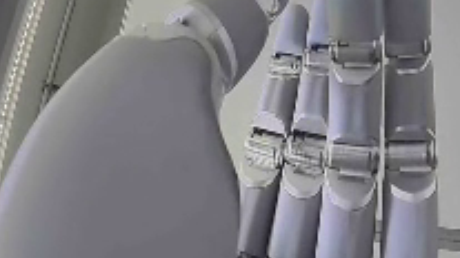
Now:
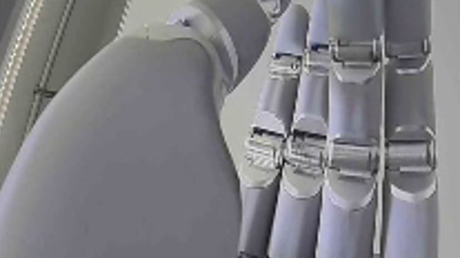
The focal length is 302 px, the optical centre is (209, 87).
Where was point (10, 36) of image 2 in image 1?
[15, 34]
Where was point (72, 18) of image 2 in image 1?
[76, 12]
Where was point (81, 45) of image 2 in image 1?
[86, 37]
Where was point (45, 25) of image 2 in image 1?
[49, 20]
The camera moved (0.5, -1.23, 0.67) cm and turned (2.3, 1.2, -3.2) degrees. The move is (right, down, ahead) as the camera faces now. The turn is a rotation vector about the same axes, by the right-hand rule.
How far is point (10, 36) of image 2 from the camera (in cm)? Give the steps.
Same point in image 1: (15, 34)
Lens distortion: too large to triangulate
Depth by eye ≈ 135.6 cm
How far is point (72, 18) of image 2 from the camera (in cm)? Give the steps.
Same point in image 1: (76, 12)
Lens distortion: too large to triangulate
Depth by eye ≈ 180.1 cm
